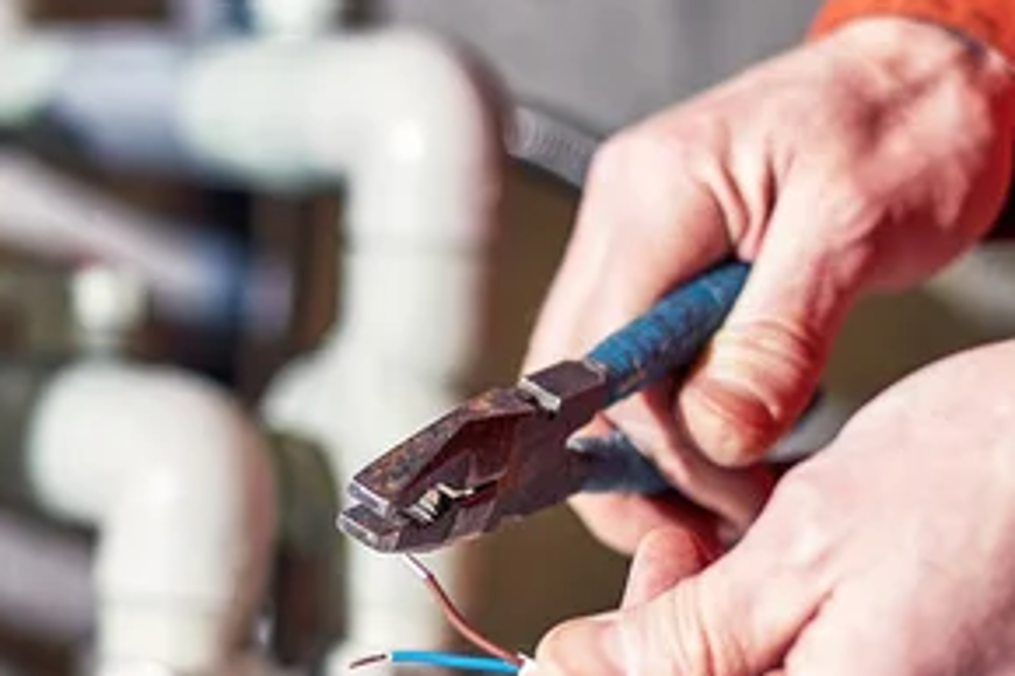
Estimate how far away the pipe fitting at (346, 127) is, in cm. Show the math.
Opposite edges: (178, 113), (504, 147)
Actual span: about 11.3 cm
Span in pixels = sqrt((504 - 178)^2 + (147 - 113)^2) = 328 px
Focal length: about 2640 px
Distance = focal length * actual span / span in pixels = 2640 * 11.3 / 328 = 91.0 cm
